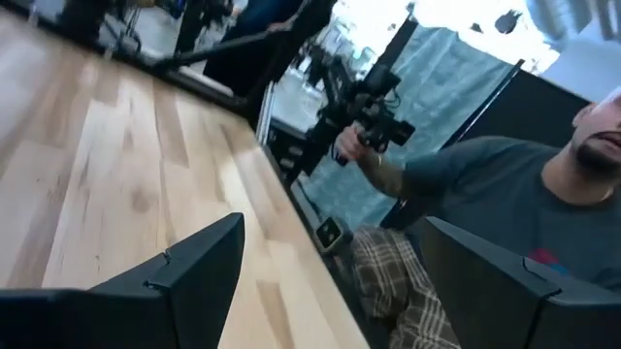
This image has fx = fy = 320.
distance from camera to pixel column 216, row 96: 73 centimeters.
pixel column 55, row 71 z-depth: 44 centimeters.
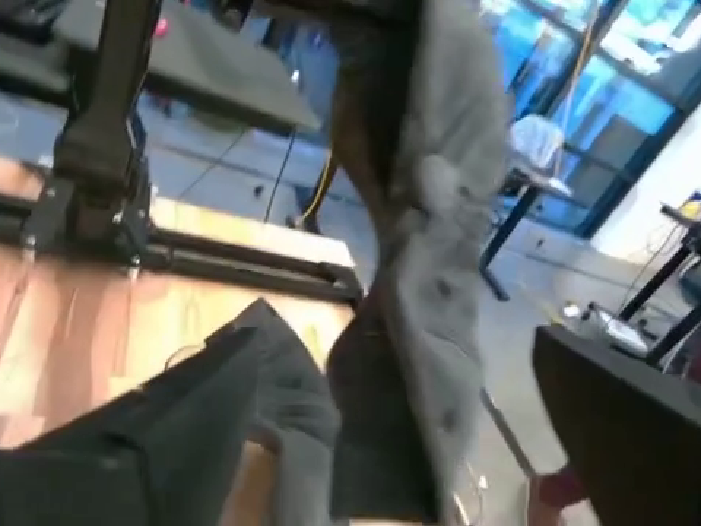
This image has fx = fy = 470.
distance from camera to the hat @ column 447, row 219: 16 centimeters.
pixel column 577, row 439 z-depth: 9 centimeters.
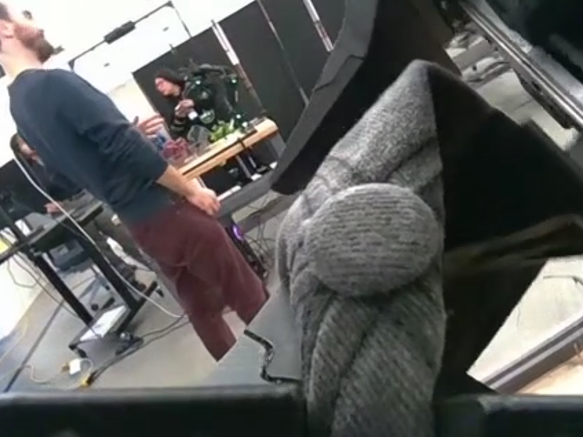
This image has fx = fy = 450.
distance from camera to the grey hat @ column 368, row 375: 6 centimeters.
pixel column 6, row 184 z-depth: 286 centimeters.
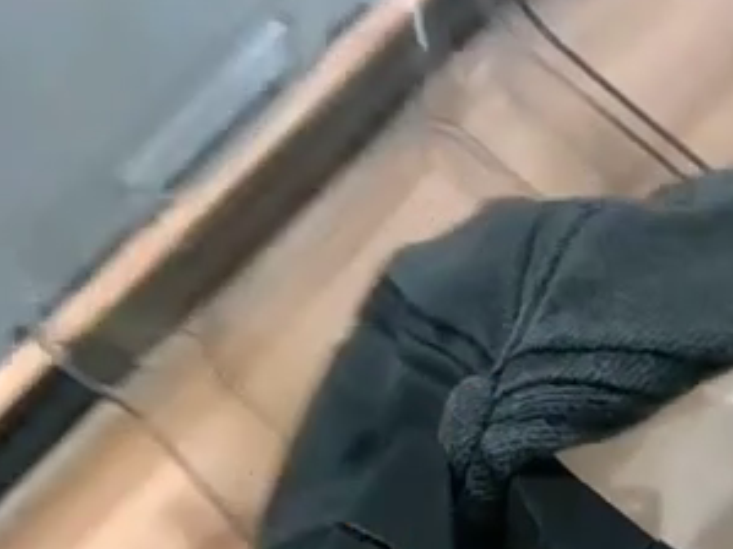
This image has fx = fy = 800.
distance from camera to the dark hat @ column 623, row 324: 9 centimeters.
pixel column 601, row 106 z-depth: 33 centimeters.
